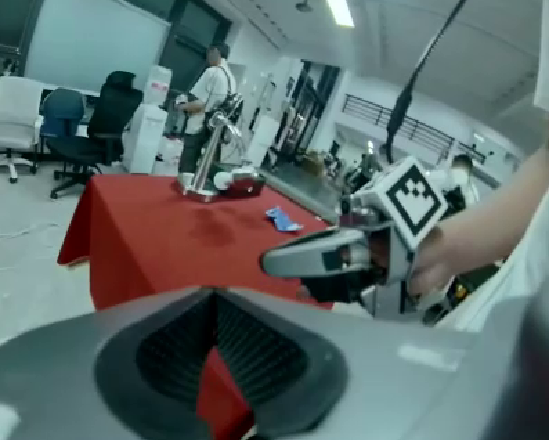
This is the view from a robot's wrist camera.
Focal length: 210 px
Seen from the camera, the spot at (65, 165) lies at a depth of 1219 mm.
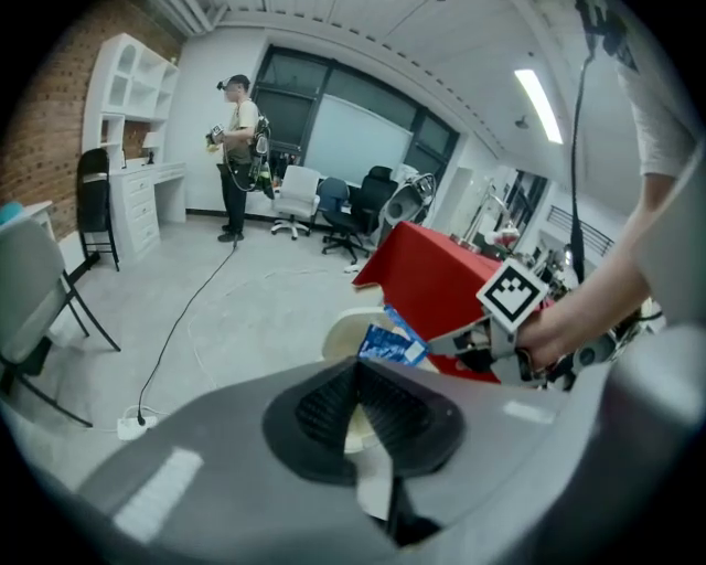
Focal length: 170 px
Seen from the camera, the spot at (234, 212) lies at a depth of 1407 mm.
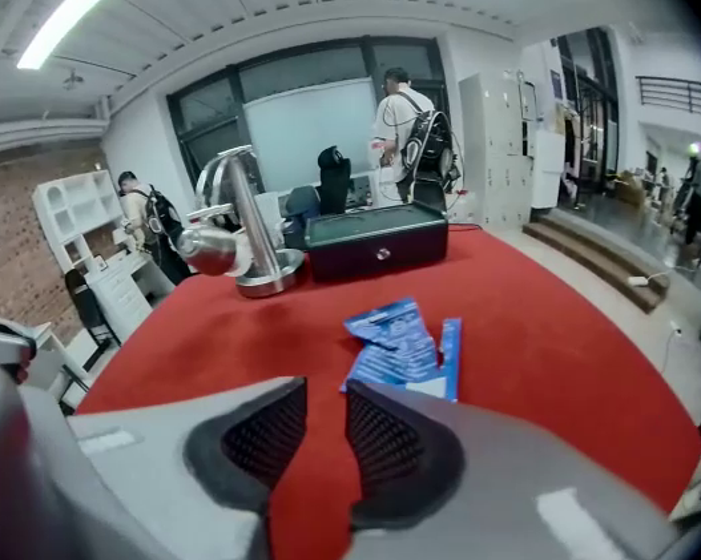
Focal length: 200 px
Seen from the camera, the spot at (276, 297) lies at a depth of 321 mm.
